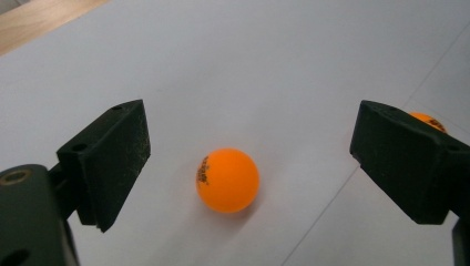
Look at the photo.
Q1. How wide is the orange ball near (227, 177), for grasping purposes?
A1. roughly 3.7 cm

